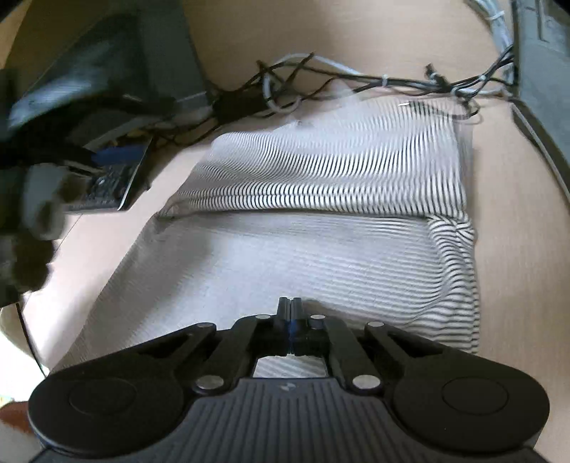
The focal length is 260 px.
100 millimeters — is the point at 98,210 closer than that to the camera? No.
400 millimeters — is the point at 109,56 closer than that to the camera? Yes.
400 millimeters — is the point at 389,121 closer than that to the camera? Yes.
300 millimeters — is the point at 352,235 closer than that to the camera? Yes.
